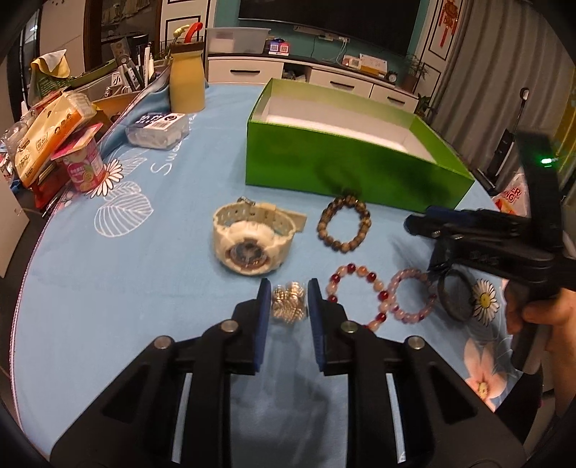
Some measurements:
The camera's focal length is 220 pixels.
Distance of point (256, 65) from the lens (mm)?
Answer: around 1391 mm
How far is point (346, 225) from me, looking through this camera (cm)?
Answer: around 21.5 cm
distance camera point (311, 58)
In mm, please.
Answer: around 1586 mm
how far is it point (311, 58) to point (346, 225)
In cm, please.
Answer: around 208.5 cm
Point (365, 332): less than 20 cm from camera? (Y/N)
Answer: Y
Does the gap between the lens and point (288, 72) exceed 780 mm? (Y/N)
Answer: Y
